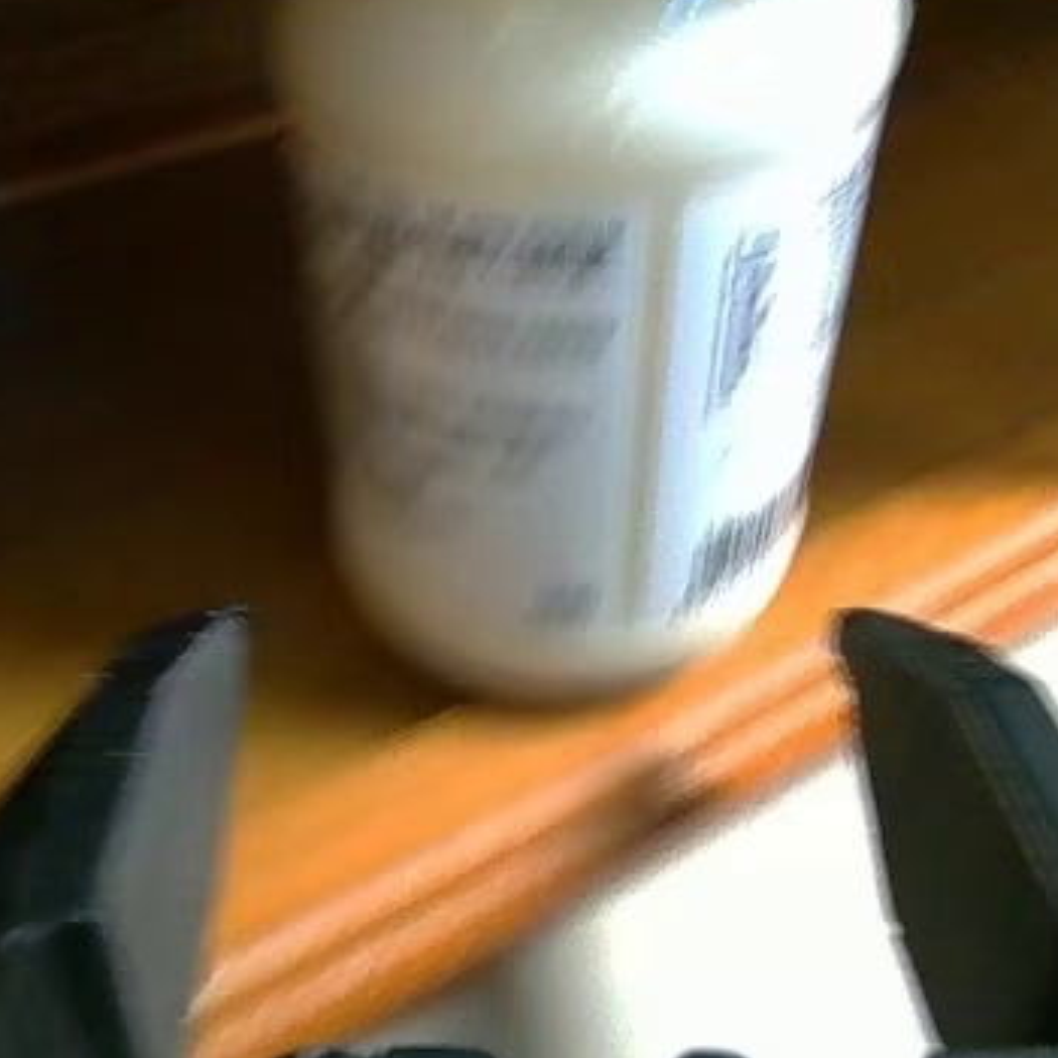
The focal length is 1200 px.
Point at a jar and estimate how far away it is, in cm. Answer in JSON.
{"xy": [581, 86], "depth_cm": 9.1}
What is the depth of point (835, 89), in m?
0.10
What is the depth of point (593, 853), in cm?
12.5
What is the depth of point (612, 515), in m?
0.12
